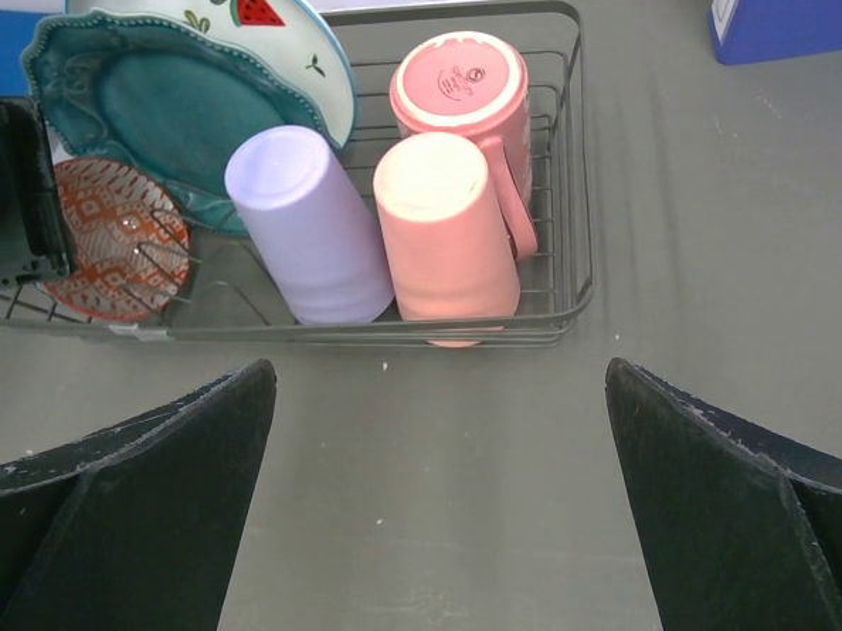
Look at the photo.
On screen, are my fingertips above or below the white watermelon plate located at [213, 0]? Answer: below
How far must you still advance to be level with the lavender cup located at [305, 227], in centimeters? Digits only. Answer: 14.6
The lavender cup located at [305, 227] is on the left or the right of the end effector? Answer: left
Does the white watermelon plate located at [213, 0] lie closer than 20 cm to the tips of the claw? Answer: no
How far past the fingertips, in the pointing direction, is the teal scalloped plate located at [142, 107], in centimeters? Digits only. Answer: 25.3
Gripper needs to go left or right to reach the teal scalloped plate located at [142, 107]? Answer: left
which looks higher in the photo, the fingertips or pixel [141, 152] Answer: pixel [141, 152]
